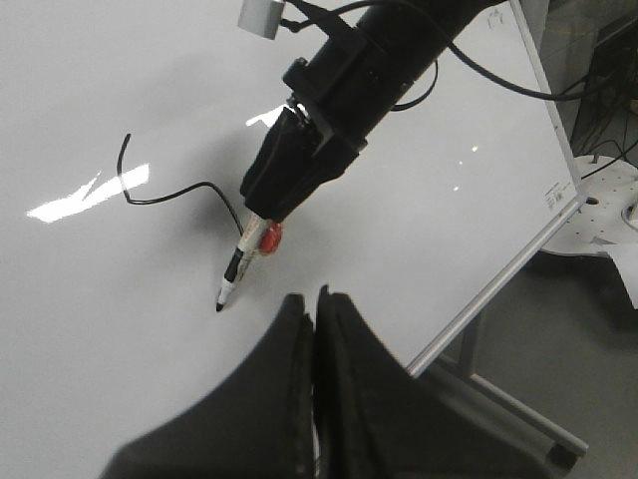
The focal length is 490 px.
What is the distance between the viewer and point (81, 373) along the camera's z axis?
34.8 centimetres

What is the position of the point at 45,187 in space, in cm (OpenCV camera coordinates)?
(-19.4, -2.1, 34.8)

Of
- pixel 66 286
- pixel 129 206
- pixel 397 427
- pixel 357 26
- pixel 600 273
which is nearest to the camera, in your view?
pixel 397 427

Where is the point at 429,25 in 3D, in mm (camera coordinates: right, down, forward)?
(68, -120, 307)

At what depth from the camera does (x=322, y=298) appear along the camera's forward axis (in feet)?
0.388

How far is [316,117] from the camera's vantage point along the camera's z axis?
0.315 m

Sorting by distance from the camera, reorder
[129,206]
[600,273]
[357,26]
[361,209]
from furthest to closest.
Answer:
[600,273]
[361,209]
[129,206]
[357,26]

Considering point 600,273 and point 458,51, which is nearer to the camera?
point 458,51

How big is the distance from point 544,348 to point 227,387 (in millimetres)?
1579

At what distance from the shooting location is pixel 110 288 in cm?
36.5

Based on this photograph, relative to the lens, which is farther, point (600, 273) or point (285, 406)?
point (600, 273)

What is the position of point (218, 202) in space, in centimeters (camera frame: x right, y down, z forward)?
(-8.7, -1.3, 42.0)

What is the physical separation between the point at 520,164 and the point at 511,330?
1018 mm

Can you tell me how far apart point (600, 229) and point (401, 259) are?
1.491m

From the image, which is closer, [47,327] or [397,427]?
[397,427]

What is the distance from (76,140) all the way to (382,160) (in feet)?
0.959

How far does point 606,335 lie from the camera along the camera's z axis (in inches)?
58.54

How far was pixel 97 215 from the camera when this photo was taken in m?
0.366

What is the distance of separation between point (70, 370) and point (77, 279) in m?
0.063

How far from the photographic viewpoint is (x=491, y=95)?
63.0 centimetres

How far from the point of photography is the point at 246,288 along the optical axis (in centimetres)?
42.4

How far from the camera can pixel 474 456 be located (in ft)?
0.188

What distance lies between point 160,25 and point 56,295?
23.2 cm
